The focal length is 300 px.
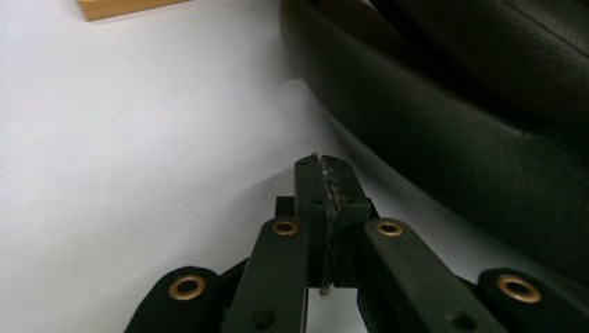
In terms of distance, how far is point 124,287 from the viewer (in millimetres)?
95

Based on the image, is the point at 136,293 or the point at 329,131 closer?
the point at 136,293

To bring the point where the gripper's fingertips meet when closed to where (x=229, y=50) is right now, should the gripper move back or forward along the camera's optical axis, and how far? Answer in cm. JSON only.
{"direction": "forward", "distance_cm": 4.1}

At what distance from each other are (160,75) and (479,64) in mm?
128

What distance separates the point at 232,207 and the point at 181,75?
0.071m

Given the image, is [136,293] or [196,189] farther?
[196,189]

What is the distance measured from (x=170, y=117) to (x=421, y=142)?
100 millimetres

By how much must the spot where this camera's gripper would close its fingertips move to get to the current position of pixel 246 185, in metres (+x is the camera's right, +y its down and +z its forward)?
(-0.029, 0.000, 0.006)

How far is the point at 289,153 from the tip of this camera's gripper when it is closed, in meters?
0.024

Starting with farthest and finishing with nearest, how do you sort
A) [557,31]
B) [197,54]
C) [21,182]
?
[197,54] → [21,182] → [557,31]

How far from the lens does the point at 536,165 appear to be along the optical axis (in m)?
0.082

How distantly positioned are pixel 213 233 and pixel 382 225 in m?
0.062

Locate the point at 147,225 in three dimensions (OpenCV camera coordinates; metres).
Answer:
(-0.052, 0.021, 0.106)

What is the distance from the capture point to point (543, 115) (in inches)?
3.15

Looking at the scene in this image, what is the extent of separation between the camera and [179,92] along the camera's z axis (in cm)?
13.6

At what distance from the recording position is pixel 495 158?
86 millimetres

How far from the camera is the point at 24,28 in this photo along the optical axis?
0.458 ft

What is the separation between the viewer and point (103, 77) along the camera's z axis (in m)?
0.133

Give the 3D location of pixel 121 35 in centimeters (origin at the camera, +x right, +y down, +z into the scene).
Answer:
(-8.5, -6.5, 14.7)

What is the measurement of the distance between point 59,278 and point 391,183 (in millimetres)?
124

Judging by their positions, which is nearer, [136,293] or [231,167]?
[136,293]

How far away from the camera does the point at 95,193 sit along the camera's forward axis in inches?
4.25

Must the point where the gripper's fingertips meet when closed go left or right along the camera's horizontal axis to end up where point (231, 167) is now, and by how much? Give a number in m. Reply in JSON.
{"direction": "left", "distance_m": 0.035}

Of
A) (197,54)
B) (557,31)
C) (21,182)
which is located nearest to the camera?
(557,31)

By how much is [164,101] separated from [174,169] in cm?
3.5

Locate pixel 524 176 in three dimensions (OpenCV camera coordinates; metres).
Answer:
(0.064, 0.003, 0.084)

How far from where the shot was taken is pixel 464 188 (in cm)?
9.2
